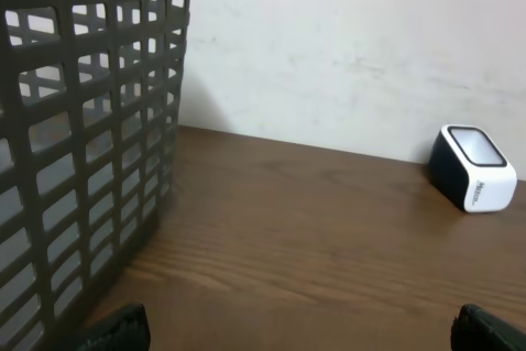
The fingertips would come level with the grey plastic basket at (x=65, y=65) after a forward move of 0.10 m.
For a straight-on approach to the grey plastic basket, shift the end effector 0.11 m to the left and 0.06 m up.
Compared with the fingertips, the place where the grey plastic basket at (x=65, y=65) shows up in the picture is higher.
